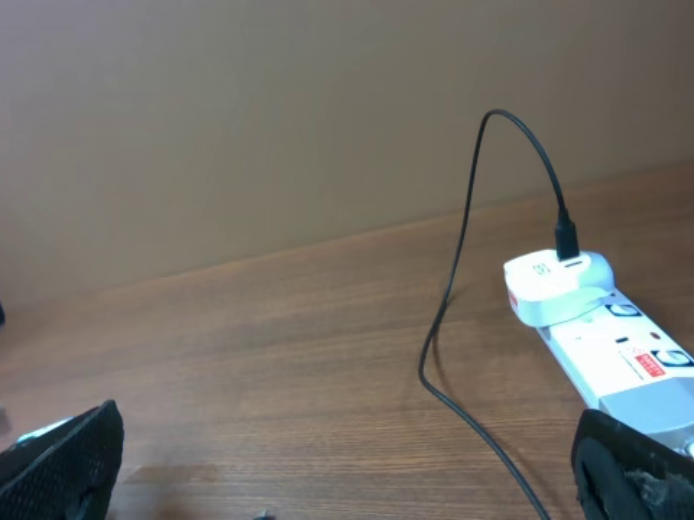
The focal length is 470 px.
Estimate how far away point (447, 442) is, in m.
0.30
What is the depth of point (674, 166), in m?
0.52
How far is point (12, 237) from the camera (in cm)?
79.6
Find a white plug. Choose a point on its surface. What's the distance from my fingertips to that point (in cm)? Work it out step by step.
Where the fingertips would meet: pixel (347, 430), depth ≈ 9.5 cm
White plug: pixel (557, 288), depth ≈ 31.7 cm
Forward = object depth - fingertip depth = 31.7 - 9.5 = 22.2 cm
Right of the fingertips ≈ 14.2 cm
Down from the fingertips ≈ -1.5 cm
Total distance = √(forward² + right² + down²) = √(22.2² + 14.2² + (-1.5)²) = 26.4 cm
